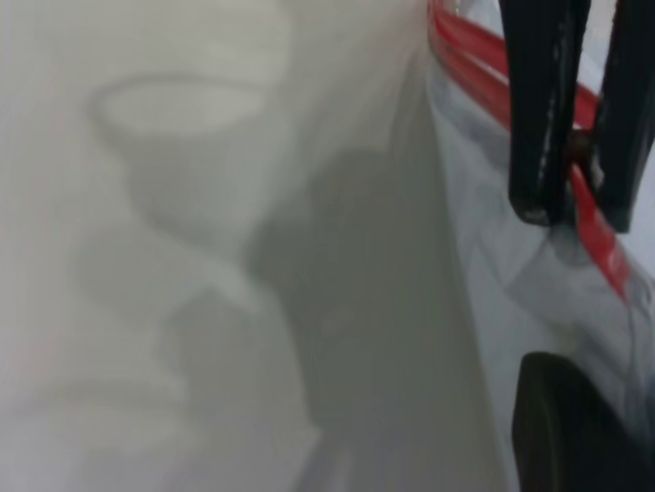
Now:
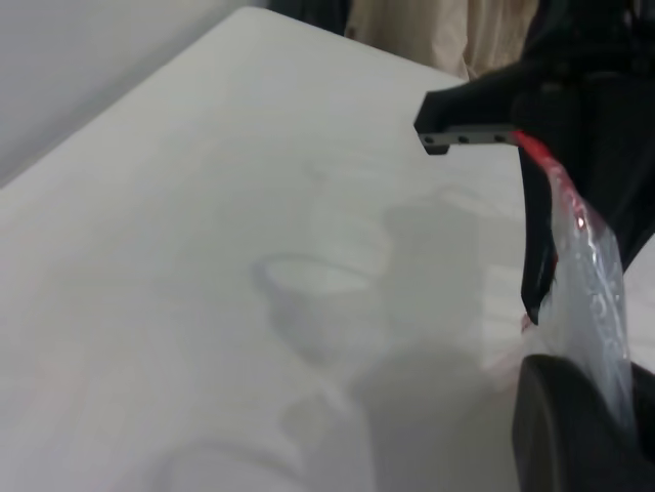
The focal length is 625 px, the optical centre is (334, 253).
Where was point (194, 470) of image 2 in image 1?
[2, 309]
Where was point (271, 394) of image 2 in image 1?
[99, 195]
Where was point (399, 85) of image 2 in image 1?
out of view
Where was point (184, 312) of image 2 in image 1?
out of view
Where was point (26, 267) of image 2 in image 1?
out of view
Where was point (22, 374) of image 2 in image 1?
out of view
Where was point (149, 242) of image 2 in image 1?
out of view
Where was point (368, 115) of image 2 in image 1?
out of view
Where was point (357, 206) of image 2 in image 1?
out of view
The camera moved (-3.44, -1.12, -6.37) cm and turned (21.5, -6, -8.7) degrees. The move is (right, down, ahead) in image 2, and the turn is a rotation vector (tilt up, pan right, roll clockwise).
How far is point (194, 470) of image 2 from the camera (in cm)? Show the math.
In image 1: (2, 309)
Lens distortion: small
With the camera's turn undone = (2, 309) rotated by (-21.5, 6, 8.7) degrees = (33, 504)
Shift in x = 33 − 194 = -161 px
Pixels from centre = 33 − 334 = -301 px
Depth = (focal length × move right − pixels from centre × move ahead) / shift = (625 × (-3.44) − (-301) × (-6.37)) / (-161) = (-2150 − 1917.37) / (-161) = -4067.37 / (-161) = 25.3 cm
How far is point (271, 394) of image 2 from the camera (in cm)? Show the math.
In image 1: (99, 195)
Lens distortion: small
With the camera's turn undone = (99, 195) rotated by (-21.5, 6, 8.7) degrees = (160, 401)
Shift in x = 160 − 271 = -111 px
Pixels from centre = 160 − 334 = -174 px
Depth = (focal length × move right − pixels from centre × move ahead) / shift = (625 × (-3.44) − (-174) × (-6.37)) / (-111) = (-2150 − 1108.38) / (-111) = -3258.38 / (-111) = 29.4 cm
